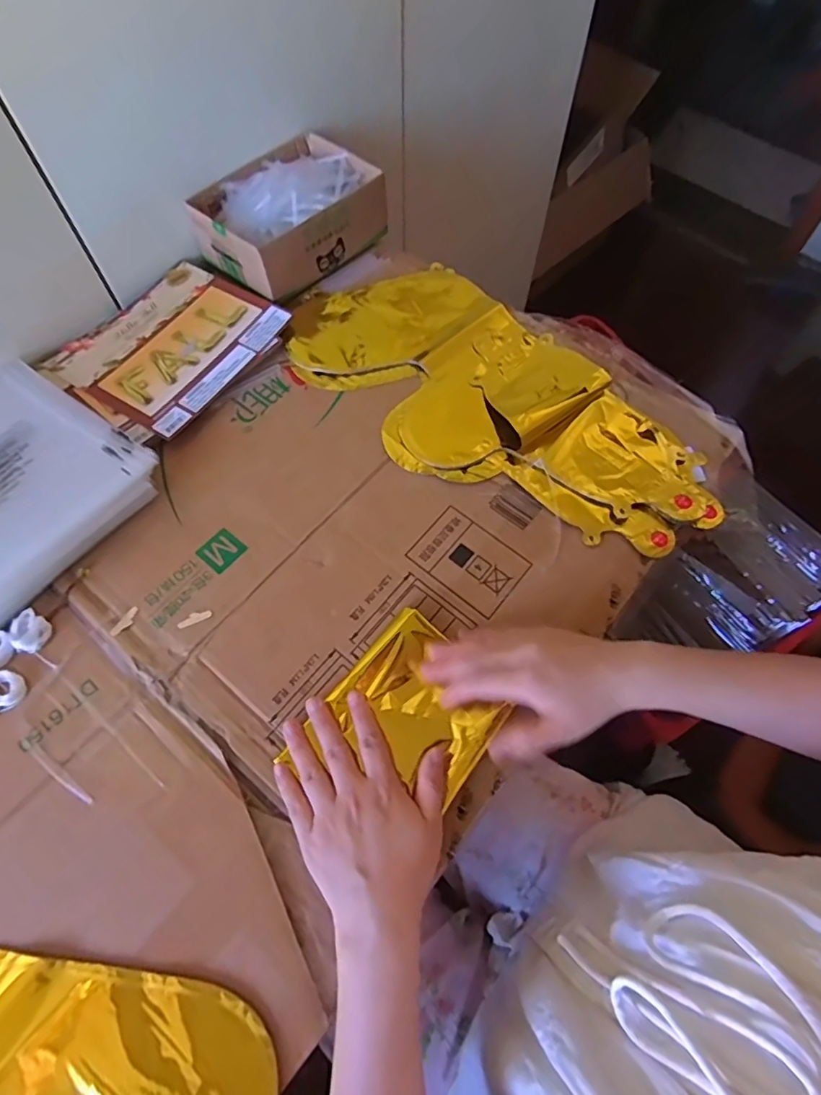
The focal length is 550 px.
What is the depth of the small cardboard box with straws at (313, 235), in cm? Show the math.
Edge pixels: (212, 264), (378, 168)
Real size ~ 21.8 cm
Size in pixels = sqrt((378 - 212)**2 + (264 - 168)**2) = 192 px
Distance = focal length * real size / size in pixels = 550 * 21.8 / 192 = 62.4 cm
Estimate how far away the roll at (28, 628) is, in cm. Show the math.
Edge pixels: (43, 617), (14, 648)
Real size ~ 3.4 cm
Size in pixels = sqrt((43 - 14)**2 + (648 - 617)**2) = 42 px
Distance = focal length * real size / size in pixels = 550 * 3.4 / 42 = 44.5 cm
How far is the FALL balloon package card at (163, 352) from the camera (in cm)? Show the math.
Edge pixels: (37, 369), (289, 315)
Real size ~ 26.5 cm
Size in pixels = sqrt((289 - 37)**2 + (369 - 315)**2) = 258 px
Distance = focal length * real size / size in pixels = 550 * 26.5 / 258 = 56.5 cm
